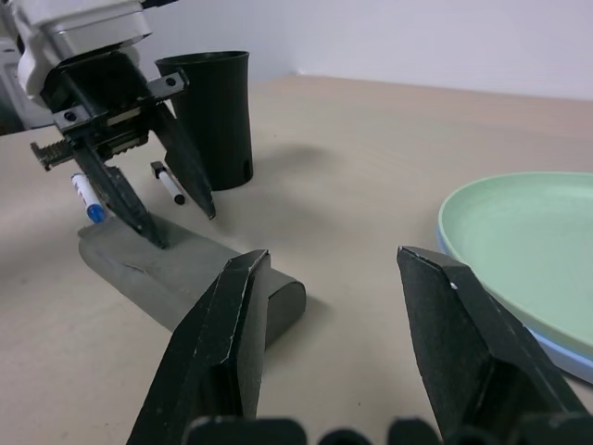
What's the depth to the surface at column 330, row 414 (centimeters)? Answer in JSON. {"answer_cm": 14.3}
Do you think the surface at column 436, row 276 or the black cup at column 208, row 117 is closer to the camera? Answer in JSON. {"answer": "surface at column 436, row 276"}
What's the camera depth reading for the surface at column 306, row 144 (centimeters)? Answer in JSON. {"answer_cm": 43.0}
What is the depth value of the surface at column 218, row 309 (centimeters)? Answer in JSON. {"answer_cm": 7.2}
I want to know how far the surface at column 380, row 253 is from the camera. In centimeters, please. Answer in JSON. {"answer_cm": 23.4}
